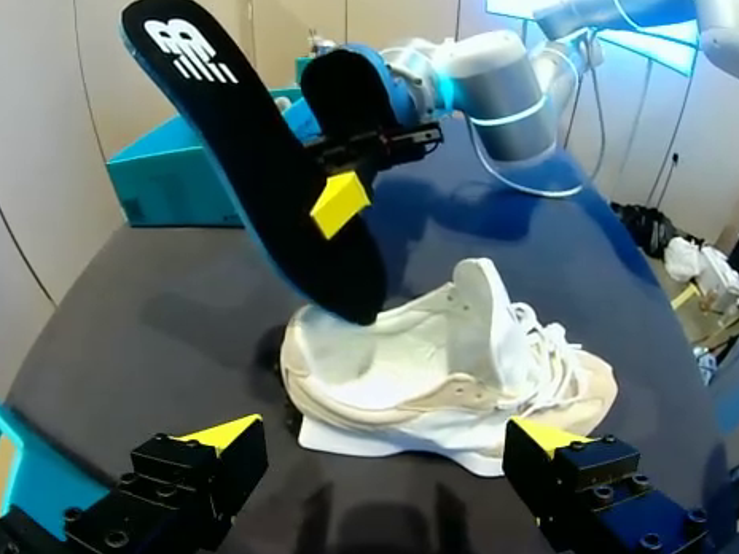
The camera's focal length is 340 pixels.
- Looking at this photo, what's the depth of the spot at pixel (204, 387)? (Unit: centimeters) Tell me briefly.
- The range from the camera to the spot at pixel (204, 387) is 29.6 cm.
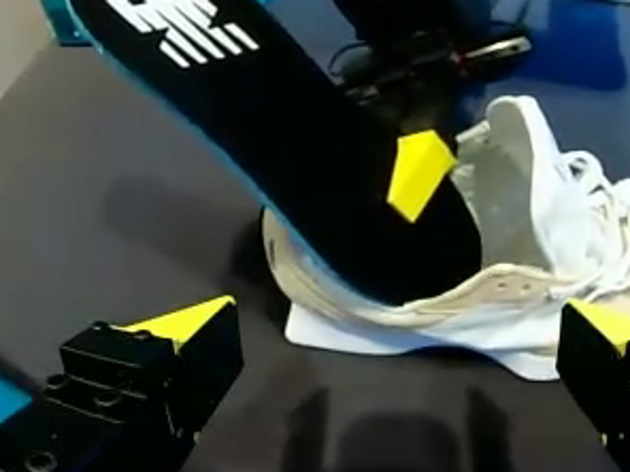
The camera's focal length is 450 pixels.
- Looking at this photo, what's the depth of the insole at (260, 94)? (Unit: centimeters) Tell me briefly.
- The range from the camera to the insole at (260, 94) is 15.6 cm.
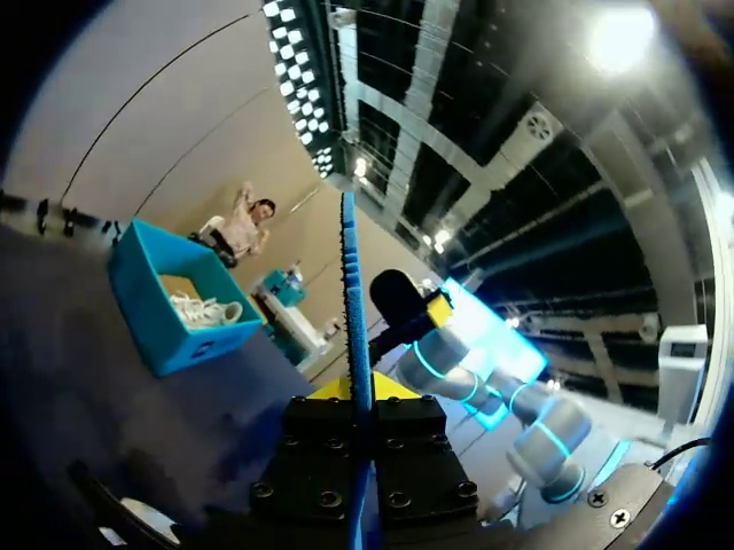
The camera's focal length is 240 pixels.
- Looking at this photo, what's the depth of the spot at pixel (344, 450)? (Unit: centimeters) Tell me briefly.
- The range from the camera to the spot at pixel (344, 450) is 6.8 cm.
